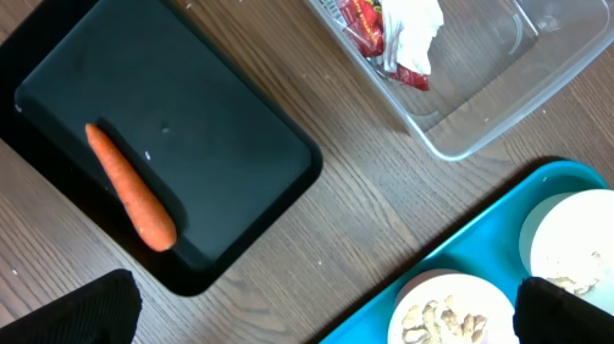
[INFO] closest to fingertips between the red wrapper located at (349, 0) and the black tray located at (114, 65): the red wrapper
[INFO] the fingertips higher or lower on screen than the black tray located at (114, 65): lower
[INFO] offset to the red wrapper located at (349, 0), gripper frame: 19 mm right, then 39 mm up, then 302 mm forward
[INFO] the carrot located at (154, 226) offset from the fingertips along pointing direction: 226 mm
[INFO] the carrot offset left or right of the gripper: 160 mm left
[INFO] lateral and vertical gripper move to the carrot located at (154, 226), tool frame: 160 mm left, then 149 mm down
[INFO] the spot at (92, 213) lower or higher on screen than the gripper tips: higher
